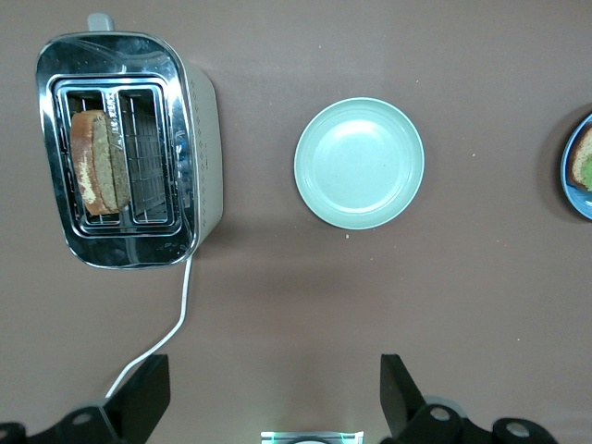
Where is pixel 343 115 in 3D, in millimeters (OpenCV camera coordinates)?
(67, -166, 536)

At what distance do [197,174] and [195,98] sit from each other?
8.7cm

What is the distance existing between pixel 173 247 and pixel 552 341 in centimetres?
68.6

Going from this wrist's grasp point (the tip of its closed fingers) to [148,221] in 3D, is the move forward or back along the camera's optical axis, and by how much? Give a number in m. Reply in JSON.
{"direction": "forward", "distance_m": 0.231}

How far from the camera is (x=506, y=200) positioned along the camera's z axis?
0.590 m

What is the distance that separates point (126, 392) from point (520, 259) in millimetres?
664

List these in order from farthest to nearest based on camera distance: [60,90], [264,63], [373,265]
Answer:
[373,265]
[264,63]
[60,90]

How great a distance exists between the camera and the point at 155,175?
1.336 ft

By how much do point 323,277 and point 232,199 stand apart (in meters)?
0.199

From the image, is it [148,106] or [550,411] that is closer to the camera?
[148,106]

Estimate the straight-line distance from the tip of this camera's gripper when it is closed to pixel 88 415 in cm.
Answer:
8.0

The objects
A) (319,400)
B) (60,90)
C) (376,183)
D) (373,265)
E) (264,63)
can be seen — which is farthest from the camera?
(319,400)

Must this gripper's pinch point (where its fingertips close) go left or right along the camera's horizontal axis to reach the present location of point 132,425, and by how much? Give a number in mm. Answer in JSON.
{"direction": "left", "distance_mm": 45}

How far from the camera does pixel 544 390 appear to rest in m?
0.679

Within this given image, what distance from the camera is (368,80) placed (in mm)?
540

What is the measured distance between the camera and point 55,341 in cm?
62.1

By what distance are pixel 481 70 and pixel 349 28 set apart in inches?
8.37

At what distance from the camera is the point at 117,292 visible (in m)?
0.604

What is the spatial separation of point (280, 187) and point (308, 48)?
0.210 metres

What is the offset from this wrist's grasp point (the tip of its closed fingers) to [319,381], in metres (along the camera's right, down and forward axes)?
(0.048, 0.224, 0.493)

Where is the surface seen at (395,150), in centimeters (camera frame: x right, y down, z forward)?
(15.0, -11.7, 55.5)

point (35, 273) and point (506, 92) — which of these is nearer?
point (506, 92)

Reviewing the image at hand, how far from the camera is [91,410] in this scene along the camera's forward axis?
0.353 ft

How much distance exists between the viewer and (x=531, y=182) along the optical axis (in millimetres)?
585

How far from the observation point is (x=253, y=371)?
2.126 ft

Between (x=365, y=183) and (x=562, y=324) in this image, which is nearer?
(x=365, y=183)

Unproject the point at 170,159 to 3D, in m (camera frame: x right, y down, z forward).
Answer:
(-0.136, -0.070, 0.378)
